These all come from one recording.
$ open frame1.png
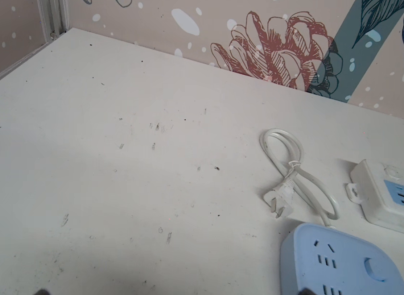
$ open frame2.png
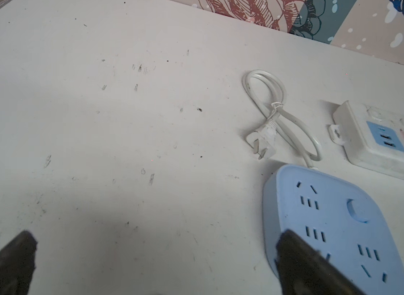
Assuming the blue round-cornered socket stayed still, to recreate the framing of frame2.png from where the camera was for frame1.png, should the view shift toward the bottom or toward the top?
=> Toward the bottom
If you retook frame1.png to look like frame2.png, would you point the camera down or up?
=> Down
